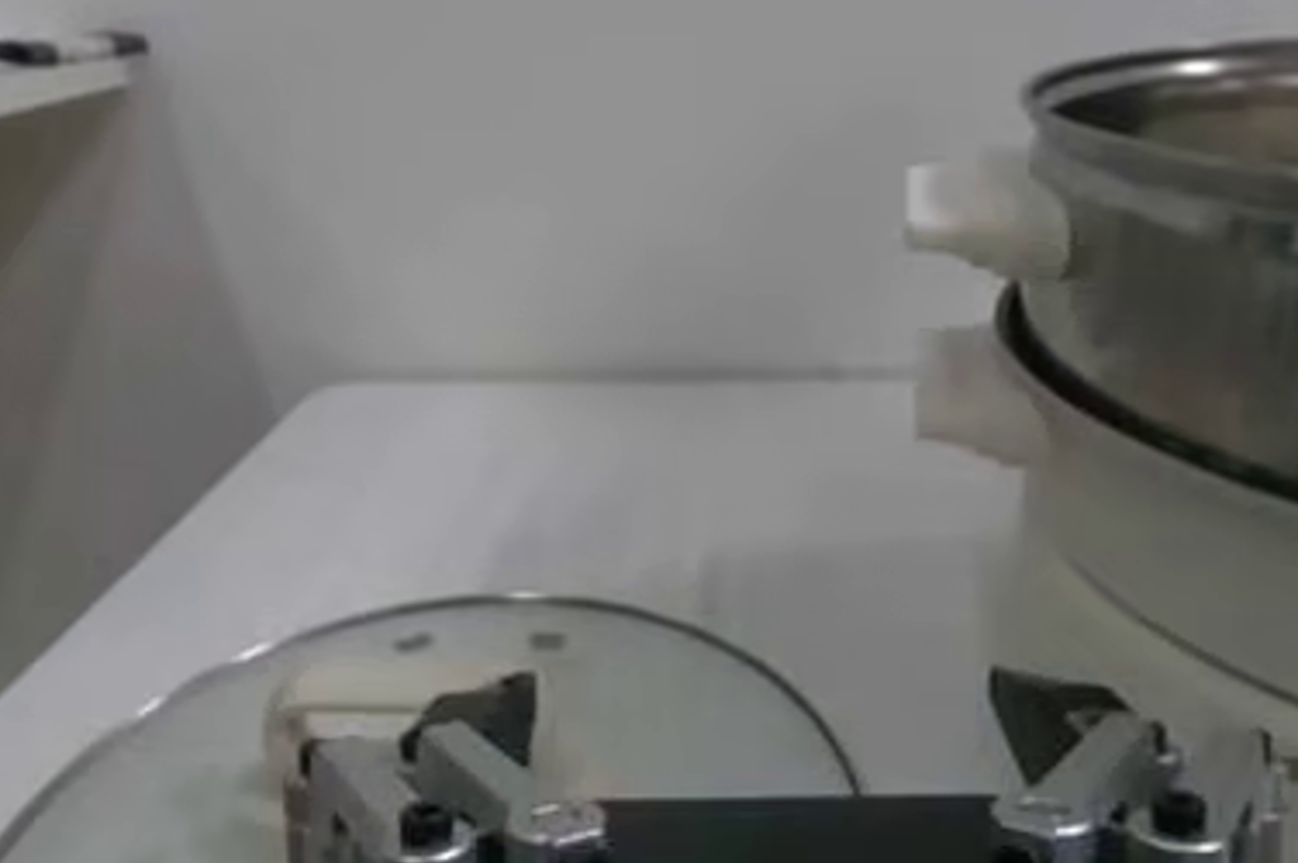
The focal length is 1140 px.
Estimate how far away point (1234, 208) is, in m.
0.248
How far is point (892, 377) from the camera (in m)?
0.716
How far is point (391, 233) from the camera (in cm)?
71.0
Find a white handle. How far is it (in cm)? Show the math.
Location: (985, 219)
Opposite edges: (906, 214), (1064, 214)
Apparent span = 1064 − 906 = 158 px
Actual span ≈ 4.5 cm
Distance from the camera = focal length × actual span / apparent span = 1140 × 4.5 / 158 = 32.5 cm
